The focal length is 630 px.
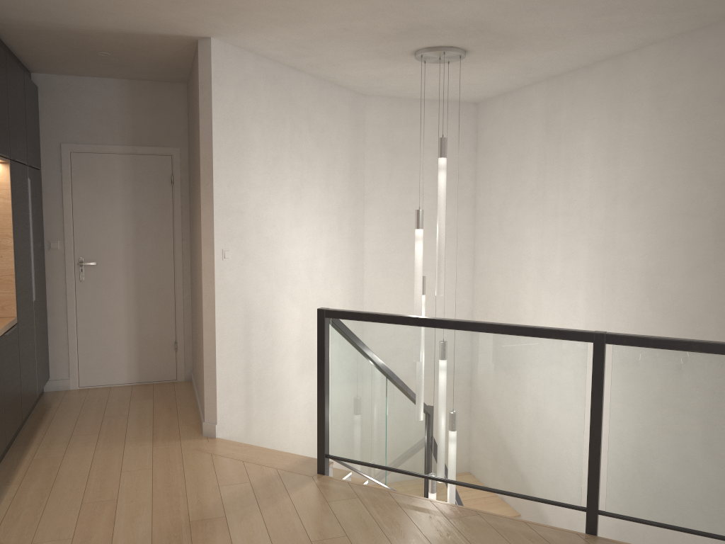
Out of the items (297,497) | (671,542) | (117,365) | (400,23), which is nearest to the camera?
(297,497)

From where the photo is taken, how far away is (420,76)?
5231mm

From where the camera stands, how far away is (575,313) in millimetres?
5055

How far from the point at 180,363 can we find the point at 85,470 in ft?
6.64

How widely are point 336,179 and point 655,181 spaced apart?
2.66m

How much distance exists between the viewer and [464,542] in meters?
3.00

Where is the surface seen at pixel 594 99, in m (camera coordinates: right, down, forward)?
(1.76, -1.31, 4.78)

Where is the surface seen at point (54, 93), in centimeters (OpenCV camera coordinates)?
(-258, -150, 527)

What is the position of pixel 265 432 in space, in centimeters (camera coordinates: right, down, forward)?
(-76, 124, 487)

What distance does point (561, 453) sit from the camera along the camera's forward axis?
10.3ft

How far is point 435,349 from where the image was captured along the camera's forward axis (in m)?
3.39

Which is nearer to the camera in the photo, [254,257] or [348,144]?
[254,257]

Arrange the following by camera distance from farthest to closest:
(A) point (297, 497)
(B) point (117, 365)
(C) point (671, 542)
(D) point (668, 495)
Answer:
(B) point (117, 365), (C) point (671, 542), (A) point (297, 497), (D) point (668, 495)

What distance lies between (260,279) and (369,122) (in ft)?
7.39

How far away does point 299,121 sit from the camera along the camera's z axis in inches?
201

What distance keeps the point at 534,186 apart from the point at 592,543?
331 centimetres

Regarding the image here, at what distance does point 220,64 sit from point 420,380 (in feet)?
8.13

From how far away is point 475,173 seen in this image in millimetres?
6562

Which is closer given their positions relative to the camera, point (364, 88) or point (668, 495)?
point (668, 495)

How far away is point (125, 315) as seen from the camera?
18.4 ft

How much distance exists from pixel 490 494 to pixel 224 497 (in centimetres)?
367

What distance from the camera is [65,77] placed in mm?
5288

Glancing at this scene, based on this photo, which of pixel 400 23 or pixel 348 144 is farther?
pixel 348 144
